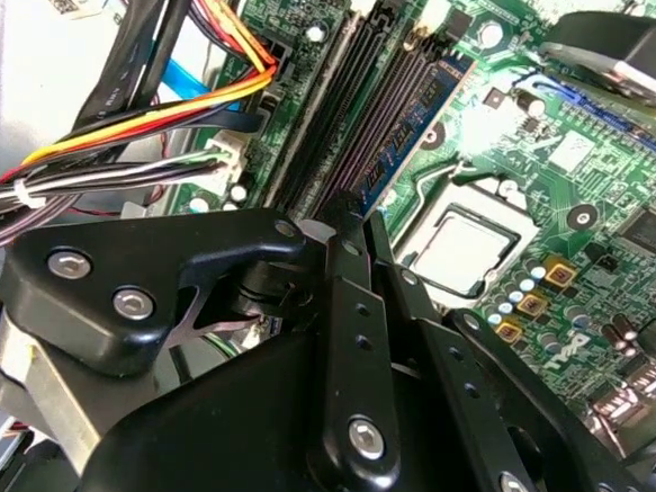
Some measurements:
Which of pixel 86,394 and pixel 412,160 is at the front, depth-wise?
Pixel 86,394
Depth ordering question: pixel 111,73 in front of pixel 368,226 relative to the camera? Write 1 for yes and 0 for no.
1
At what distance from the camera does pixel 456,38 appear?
5.4 in
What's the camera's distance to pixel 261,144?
6.9 in
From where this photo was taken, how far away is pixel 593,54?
4.1 in
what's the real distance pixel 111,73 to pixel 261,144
2.8 in
